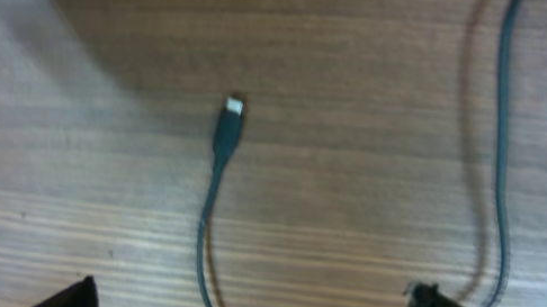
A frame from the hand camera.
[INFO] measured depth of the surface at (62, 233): 22.8cm.
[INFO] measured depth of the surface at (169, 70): 18.8cm.
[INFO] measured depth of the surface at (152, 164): 20.6cm.
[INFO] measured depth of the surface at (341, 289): 21.9cm.
